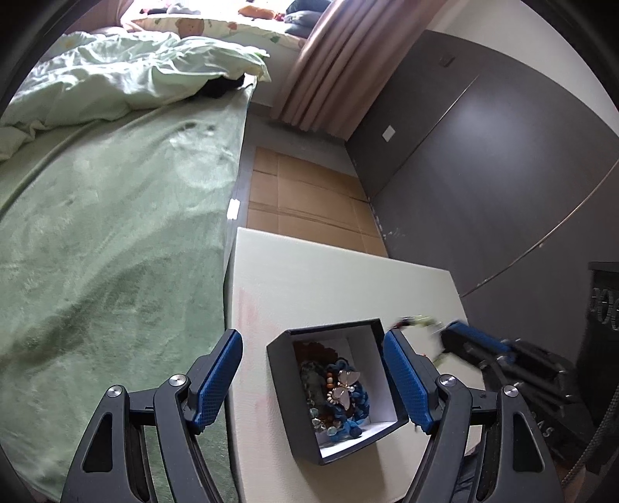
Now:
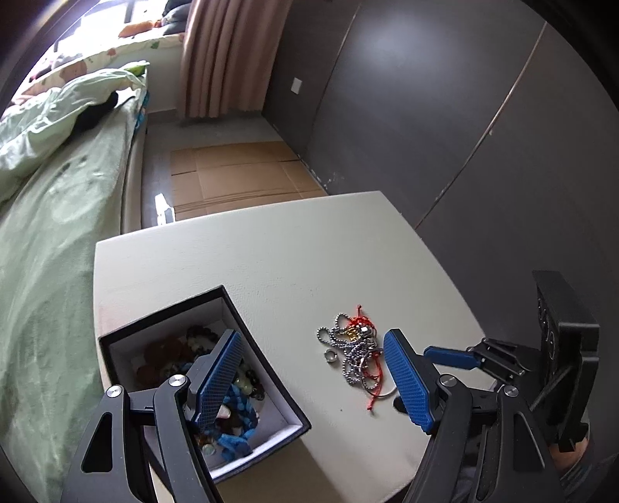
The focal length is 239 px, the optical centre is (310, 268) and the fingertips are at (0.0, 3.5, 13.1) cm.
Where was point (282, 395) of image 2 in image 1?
[392, 400]
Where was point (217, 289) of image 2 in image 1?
[373, 320]
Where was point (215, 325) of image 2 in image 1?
[333, 341]
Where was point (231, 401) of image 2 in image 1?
[359, 396]
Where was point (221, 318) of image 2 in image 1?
[346, 337]
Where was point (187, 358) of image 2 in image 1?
[328, 361]
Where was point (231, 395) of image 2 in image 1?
[360, 392]
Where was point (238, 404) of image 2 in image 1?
[362, 399]
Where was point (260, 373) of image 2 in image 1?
[376, 382]
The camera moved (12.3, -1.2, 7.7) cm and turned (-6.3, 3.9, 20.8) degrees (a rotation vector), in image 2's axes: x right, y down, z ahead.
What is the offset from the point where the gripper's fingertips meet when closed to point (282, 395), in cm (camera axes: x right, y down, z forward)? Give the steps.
Same point in image 1: (392, 400)
Lens distortion: too large to triangulate
Estimated depth ≈ 13.8 cm
Right of the camera ≈ -1.8 cm
Down from the camera ≈ 8.2 cm
From the fingertips = (right, down, depth) - fingertips = (-1.8, 8.2, 13.8) - (0.0, 3.5, 13.1) = (-1.8, 4.7, 0.7) cm
Would the fingertips close on that exact spot? no
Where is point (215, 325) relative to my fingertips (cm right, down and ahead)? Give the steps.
Same point in image 1: (333, 341)
Lens distortion: too large to triangulate
Estimated depth ≈ 18.7 cm
Right of the camera ≈ -8.1 cm
Down from the camera ≈ 4.8 cm
From the fingertips = (right, down, depth) - fingertips = (-8.1, 4.8, 18.7) - (0.0, 3.5, 13.1) = (-8.1, 1.3, 5.6) cm
Would the fingertips close on that exact spot? no
